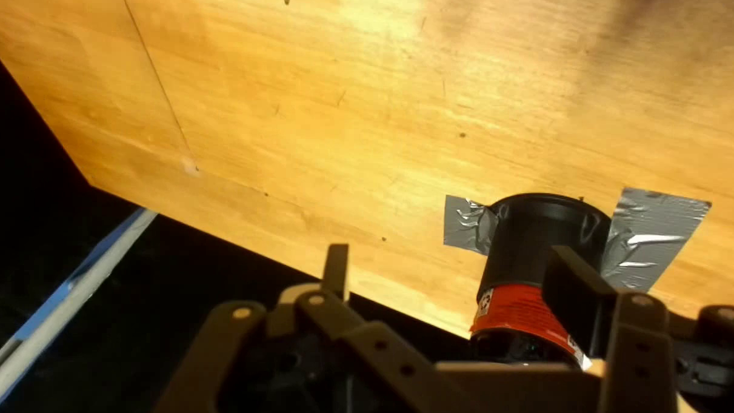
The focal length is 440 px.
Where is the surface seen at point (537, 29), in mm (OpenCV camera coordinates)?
(89, -93, 233)

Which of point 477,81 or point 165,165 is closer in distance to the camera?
point 477,81

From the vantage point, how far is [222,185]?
504mm

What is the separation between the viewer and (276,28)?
0.30 meters

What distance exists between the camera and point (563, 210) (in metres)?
0.32

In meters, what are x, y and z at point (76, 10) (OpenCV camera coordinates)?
(-0.242, -0.163, 0.369)

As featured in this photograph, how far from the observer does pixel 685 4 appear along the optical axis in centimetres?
19.9

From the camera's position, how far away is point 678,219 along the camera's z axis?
11.59 inches

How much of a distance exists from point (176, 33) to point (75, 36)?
130 millimetres

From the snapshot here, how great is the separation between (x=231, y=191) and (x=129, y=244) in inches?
17.99

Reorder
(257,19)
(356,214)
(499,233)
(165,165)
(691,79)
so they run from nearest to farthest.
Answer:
(691,79), (257,19), (499,233), (356,214), (165,165)

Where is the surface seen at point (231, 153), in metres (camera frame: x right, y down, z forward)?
(-0.135, -0.053, 0.443)

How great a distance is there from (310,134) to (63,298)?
2.134ft

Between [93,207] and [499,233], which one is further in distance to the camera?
[93,207]

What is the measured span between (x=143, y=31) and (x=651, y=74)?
1.166 feet

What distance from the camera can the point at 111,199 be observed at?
80.0cm

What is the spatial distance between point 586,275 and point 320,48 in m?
0.23

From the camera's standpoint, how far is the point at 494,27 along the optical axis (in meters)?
0.24

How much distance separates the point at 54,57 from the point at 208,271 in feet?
1.53

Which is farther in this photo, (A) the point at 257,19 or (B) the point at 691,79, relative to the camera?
(A) the point at 257,19

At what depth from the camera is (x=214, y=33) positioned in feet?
1.07

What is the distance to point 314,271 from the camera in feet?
1.93

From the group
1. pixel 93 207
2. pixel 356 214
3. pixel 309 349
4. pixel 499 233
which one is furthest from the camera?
pixel 93 207
